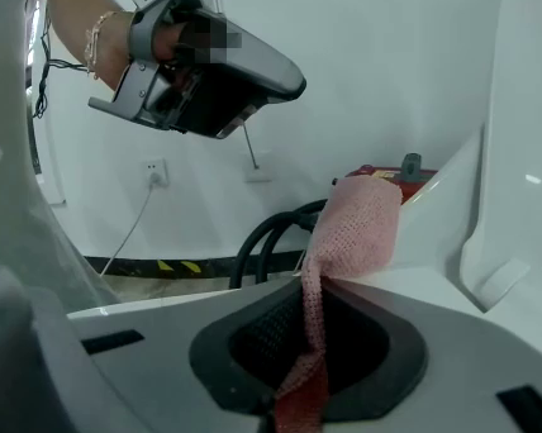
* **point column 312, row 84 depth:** 47.2 centimeters
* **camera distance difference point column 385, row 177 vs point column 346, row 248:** 22.6 centimeters
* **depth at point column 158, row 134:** 54.1 centimeters
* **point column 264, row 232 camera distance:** 62.9 centimeters
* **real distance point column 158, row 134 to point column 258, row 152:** 31.9 centimeters
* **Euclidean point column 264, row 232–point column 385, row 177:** 40.9 centimeters
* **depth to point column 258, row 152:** 56.5 centimeters
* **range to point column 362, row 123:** 51.6 centimeters
